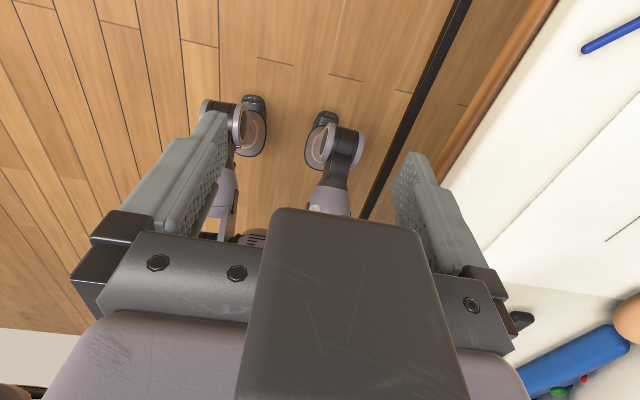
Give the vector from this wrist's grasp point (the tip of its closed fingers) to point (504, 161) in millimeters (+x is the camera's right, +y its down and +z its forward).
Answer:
(283, -34, 279)

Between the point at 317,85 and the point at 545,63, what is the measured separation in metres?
0.83

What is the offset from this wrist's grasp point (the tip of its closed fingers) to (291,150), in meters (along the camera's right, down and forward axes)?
(-0.125, -0.195, 1.114)

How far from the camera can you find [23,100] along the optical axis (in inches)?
44.80

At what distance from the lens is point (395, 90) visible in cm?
108.3

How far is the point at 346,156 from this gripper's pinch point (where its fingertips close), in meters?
0.62

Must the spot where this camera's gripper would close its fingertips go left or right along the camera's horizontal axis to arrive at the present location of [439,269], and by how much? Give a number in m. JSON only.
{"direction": "right", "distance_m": 0.047}

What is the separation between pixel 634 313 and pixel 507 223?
0.43 meters

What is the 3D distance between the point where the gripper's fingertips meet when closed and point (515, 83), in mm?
366

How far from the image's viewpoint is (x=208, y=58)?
1020 mm

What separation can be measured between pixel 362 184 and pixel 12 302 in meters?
2.92

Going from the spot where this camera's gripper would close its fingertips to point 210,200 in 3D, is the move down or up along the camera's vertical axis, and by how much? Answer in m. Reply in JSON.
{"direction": "down", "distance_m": 0.025}

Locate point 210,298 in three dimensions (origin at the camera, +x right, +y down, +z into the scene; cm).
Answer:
(-2.4, 2.1, 6.2)

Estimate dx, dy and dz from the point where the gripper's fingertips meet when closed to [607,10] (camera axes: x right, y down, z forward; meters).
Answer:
(0.309, -0.177, 0.148)

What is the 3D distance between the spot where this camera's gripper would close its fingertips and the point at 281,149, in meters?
1.14

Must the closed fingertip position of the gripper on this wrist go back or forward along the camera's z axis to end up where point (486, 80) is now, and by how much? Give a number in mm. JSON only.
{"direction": "forward", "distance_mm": 274}

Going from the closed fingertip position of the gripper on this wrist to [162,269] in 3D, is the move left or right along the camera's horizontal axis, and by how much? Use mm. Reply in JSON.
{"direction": "left", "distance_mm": 34}

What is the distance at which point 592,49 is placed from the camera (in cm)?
32.0

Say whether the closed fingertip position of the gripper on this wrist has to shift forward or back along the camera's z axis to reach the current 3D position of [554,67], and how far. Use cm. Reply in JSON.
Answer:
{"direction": "forward", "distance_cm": 18.8}

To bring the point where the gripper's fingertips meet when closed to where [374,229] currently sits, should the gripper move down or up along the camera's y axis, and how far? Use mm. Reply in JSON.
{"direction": "down", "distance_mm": 31}
